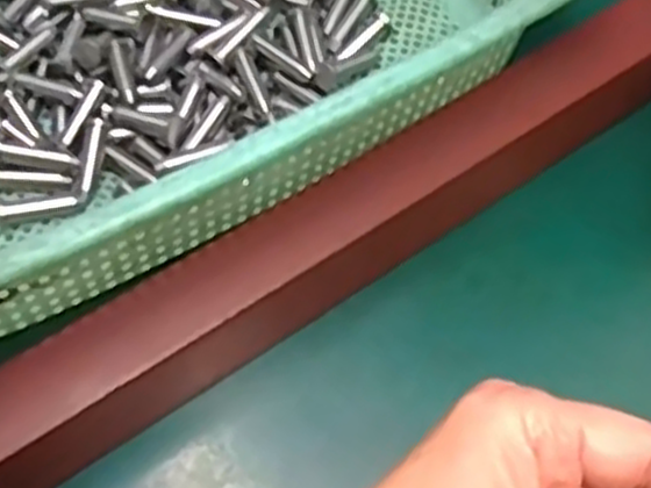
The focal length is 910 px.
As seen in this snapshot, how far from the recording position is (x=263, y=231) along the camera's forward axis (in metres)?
0.29

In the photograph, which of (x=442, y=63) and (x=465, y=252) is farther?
(x=465, y=252)

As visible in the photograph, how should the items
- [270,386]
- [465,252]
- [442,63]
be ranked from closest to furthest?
[442,63]
[270,386]
[465,252]

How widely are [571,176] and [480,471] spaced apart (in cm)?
17.1

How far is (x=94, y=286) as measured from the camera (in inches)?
11.55

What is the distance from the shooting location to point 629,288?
1.087 ft

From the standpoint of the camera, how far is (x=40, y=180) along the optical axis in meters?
0.33

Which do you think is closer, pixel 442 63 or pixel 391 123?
pixel 442 63

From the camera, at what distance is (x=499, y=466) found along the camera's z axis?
0.21 metres

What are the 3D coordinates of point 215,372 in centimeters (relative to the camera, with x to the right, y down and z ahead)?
(-3.6, 4.1, 30.0)

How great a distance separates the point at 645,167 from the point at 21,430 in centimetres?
23.9

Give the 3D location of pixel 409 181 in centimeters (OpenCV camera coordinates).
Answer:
(2.8, -2.1, 30.0)

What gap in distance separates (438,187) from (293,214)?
0.162 feet

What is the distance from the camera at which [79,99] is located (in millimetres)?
343

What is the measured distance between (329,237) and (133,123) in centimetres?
10.3

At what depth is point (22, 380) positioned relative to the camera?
0.27 meters

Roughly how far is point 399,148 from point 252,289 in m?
0.07

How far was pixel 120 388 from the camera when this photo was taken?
26.7cm

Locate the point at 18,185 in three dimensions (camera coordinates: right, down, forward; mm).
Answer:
(-112, -22, 330)

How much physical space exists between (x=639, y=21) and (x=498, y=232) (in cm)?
9.6

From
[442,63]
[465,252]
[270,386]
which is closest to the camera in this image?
[442,63]

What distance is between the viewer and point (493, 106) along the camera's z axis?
0.32 m
